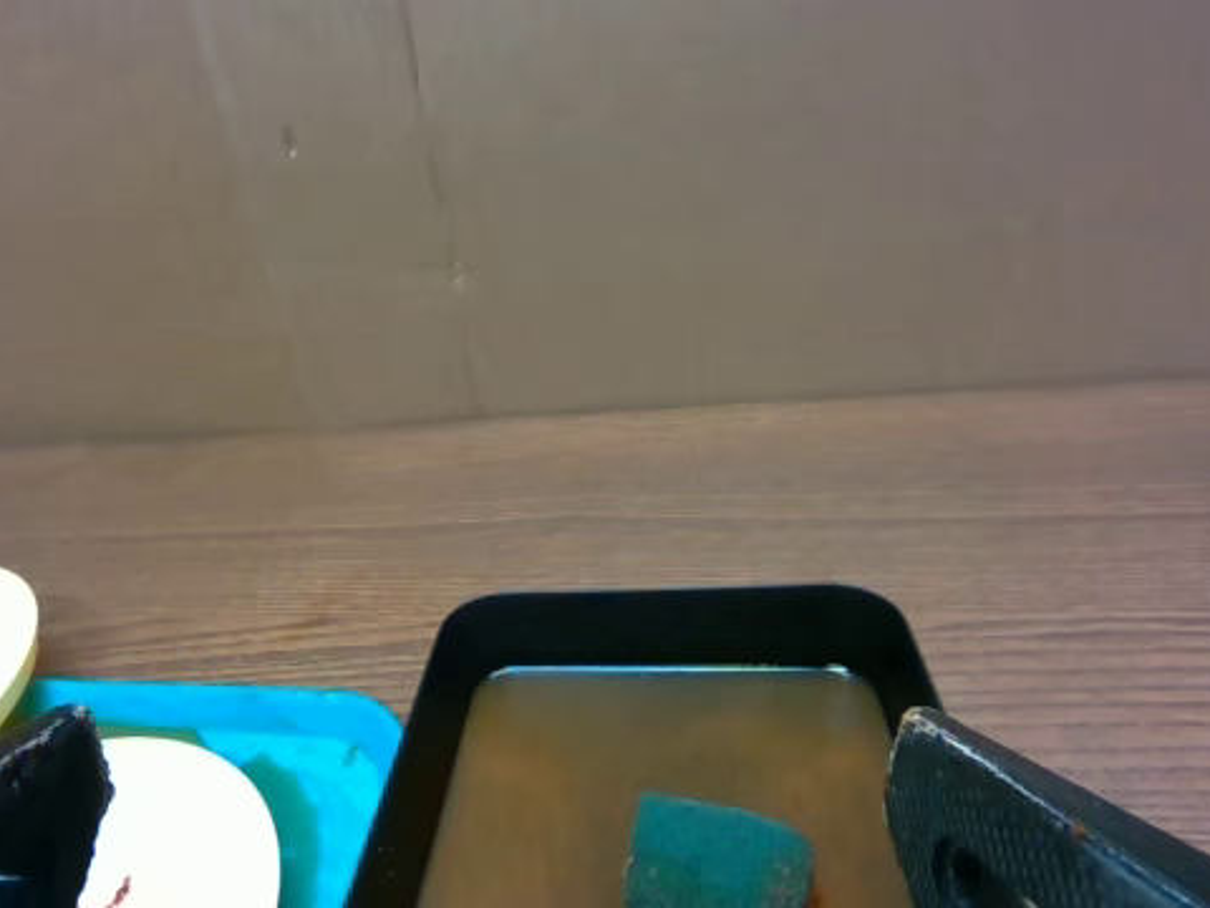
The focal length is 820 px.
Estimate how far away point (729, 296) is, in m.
0.57
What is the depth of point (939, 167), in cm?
51.0
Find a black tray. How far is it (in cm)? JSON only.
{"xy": [777, 626], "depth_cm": 34.4}
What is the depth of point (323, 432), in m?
0.69
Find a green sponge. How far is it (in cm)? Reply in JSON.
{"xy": [719, 858], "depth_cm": 24.2}
